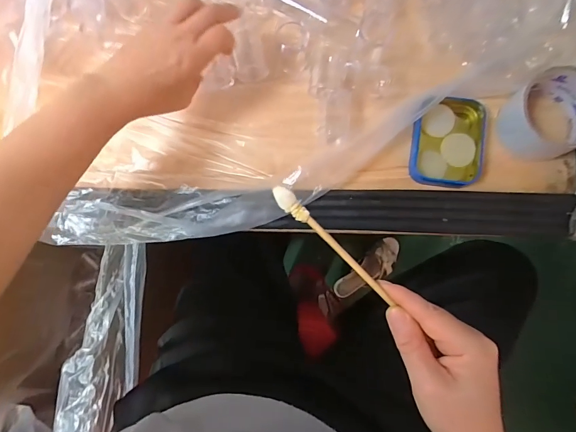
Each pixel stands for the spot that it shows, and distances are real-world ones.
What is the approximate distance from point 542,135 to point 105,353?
0.637m

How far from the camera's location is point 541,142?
0.426m

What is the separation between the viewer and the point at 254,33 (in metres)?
0.431

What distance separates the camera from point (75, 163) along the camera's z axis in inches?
12.15

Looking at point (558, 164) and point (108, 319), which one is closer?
point (558, 164)

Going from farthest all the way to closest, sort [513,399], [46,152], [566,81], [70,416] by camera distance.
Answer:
[513,399] > [70,416] > [566,81] > [46,152]

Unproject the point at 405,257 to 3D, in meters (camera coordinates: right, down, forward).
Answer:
(0.357, 0.127, 1.093)

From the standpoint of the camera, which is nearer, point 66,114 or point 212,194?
point 66,114

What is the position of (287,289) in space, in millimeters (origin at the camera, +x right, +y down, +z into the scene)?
(-1, 119, 579)

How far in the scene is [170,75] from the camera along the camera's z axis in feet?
1.064

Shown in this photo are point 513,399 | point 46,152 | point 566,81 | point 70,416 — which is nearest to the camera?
point 46,152

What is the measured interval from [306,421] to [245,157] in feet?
0.912

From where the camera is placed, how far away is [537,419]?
115.3 centimetres

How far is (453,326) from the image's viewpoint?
0.249 metres

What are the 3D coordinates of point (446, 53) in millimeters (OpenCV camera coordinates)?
(190, -194, 428)

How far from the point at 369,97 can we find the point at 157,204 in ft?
0.898

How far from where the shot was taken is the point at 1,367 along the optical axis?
698 millimetres

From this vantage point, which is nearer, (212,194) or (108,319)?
(212,194)

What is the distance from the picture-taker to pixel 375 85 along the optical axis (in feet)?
1.383

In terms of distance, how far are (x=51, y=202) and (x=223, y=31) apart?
21.5cm

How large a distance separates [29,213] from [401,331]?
0.990ft

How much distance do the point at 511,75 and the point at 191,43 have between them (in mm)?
365

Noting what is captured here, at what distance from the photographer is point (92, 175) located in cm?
40.9
